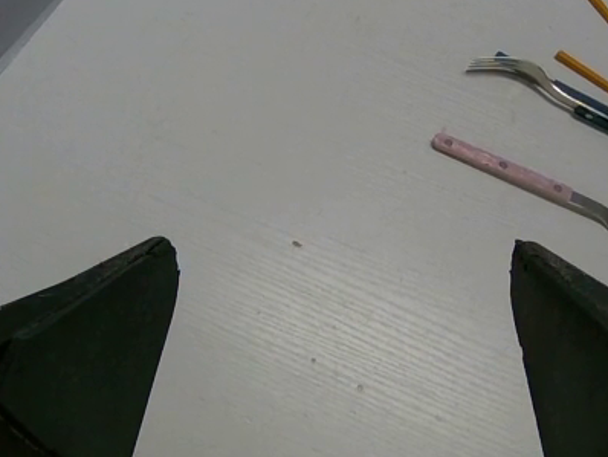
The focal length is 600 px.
1. Range to the spot at pixel x=104, y=318?
1) 22 cm
2) 12 cm
2
2. please estimate depth for the spot at pixel x=355, y=318
1) 75 cm
2) 139 cm
3) 41 cm
3
3. When you look at this picture and think about how far things are from the camera, which would you say is nearer, the spot at pixel x=527, y=22 or the spot at pixel x=382, y=312?
1) the spot at pixel x=382, y=312
2) the spot at pixel x=527, y=22
1
4. Length of the straight line joining the spot at pixel x=527, y=22 and the spot at pixel x=104, y=318?
1) 51 cm
2) 32 cm
1
5. Which of these is closer to the viewer: the spot at pixel x=419, y=87 or the spot at pixel x=339, y=430?
1) the spot at pixel x=339, y=430
2) the spot at pixel x=419, y=87
1
